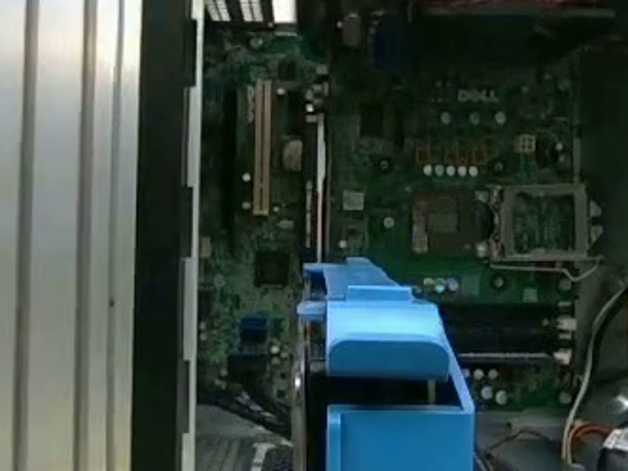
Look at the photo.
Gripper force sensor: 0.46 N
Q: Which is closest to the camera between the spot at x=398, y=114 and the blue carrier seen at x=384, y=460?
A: the blue carrier seen at x=384, y=460
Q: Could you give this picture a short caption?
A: The inside of an open desktop computer, with a green circuit board and a bright blue plastic bracket.
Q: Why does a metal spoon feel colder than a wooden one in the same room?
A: Metal conducts heat away from your hand faster than wood does.
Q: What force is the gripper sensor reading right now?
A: 0.46 N
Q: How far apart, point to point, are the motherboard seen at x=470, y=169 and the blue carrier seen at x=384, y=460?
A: About 38.8 cm apart.
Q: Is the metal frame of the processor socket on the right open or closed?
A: Swung open
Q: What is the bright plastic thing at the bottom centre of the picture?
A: A blue drive carrier
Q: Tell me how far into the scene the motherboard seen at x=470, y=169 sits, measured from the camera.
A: The camera is 48.0 cm from the motherboard seen at x=470, y=169.
